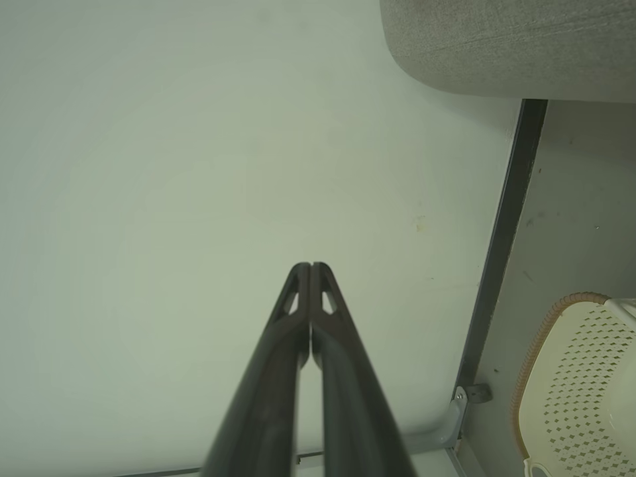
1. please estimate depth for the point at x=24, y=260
roughly 554mm
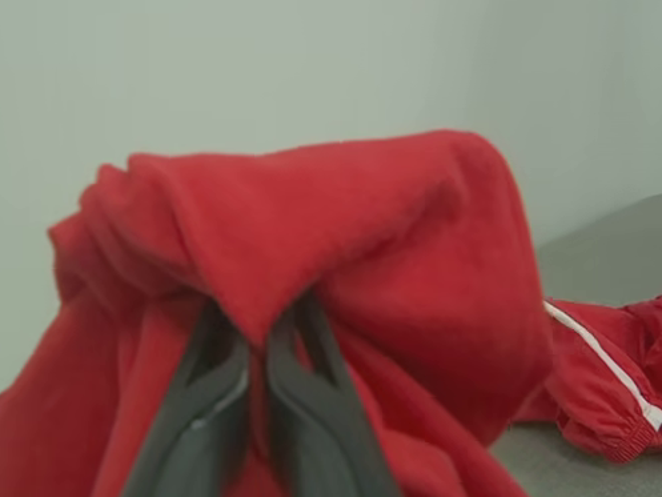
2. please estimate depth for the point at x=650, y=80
roughly 1284mm
